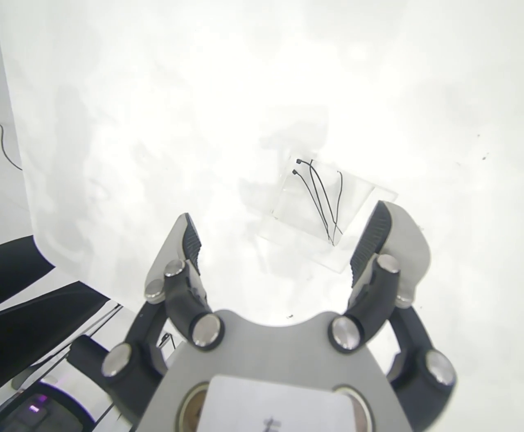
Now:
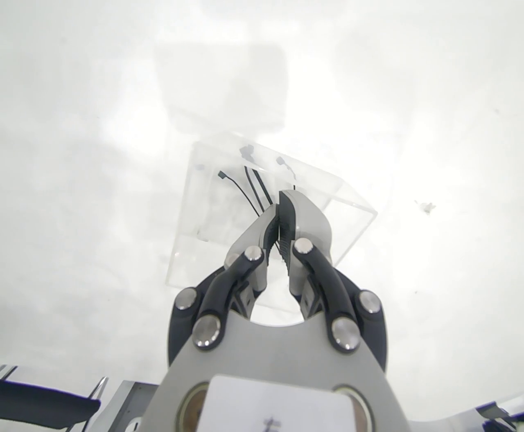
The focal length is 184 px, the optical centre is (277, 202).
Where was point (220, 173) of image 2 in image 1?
[293, 171]
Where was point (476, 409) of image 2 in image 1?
out of view
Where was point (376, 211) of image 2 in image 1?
hidden
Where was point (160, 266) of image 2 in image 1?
[245, 231]
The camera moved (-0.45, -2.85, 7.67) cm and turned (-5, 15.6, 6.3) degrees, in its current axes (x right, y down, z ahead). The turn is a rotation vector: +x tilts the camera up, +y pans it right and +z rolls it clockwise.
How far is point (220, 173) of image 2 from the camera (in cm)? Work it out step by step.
In image 1: (293, 171)
Lens distortion: small
Corrected for the turn = (293, 171) rotated by (5, -15.6, -6.3) degrees = (238, 155)
Shift in x = 238 - 220 = 18 px
Pixels from centre = 238 - 277 = -39 px
Depth = (focal length * move right - pixels from centre * move ahead) / shift = (184 * (-0.45) - (-39) * 7.67) / 18 = (-82.8 - (-299.13)) / 18 = 216.33 / 18 = 12.0 cm
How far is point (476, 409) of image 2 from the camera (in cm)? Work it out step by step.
In image 1: out of view, so can't triangulate
Estimated depth ≈ 35.9 cm
